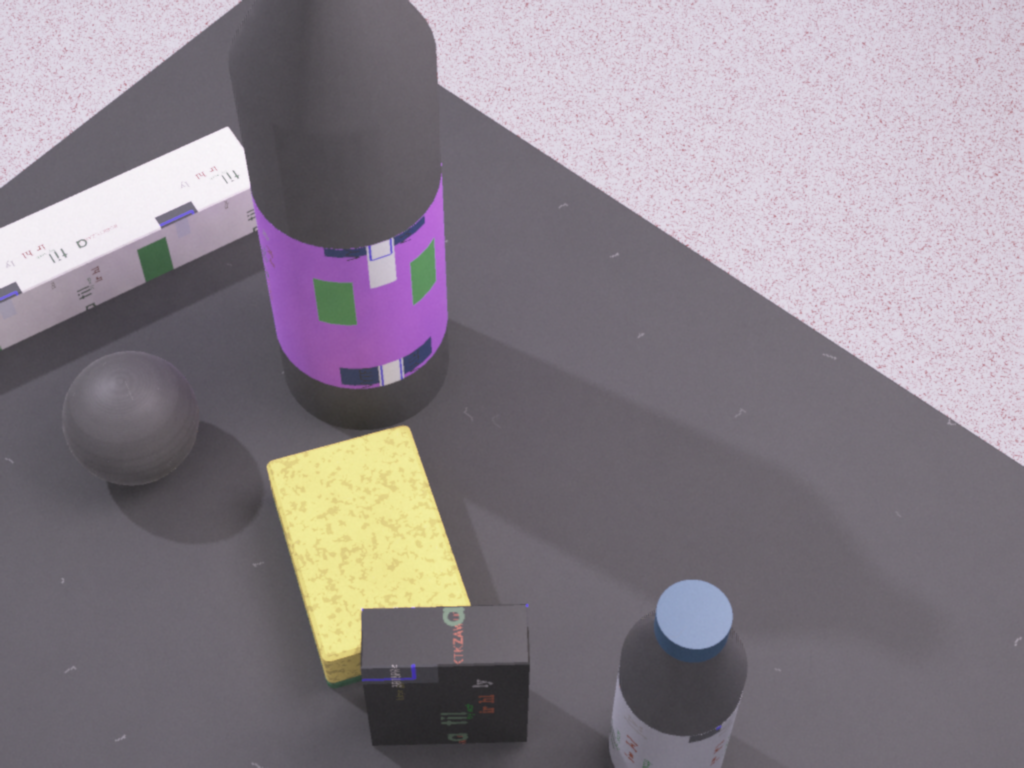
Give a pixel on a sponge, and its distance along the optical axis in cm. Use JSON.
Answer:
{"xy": [362, 539], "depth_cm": 85.9}

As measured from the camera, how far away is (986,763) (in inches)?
32.94

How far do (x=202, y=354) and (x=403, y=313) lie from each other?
0.497ft

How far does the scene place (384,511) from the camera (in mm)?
867

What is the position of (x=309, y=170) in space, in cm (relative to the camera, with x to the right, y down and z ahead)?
(-8.5, -9.0, 75.7)

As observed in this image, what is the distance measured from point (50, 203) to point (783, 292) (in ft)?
3.62

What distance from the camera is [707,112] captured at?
2102 millimetres

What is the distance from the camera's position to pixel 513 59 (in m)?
2.15

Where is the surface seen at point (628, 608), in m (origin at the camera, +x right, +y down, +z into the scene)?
(0.057, 0.109, 0.878)

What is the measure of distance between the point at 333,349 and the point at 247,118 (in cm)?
15.2

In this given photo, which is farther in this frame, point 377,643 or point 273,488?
point 273,488

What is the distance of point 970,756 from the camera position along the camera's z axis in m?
0.84

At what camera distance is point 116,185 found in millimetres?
970

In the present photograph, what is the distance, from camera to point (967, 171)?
6.749 feet

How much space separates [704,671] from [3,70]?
64.49 inches

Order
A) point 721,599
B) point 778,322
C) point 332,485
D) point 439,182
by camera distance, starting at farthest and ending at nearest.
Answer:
point 778,322 → point 332,485 → point 439,182 → point 721,599

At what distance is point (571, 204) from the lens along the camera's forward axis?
1014 millimetres

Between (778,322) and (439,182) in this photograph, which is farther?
(778,322)
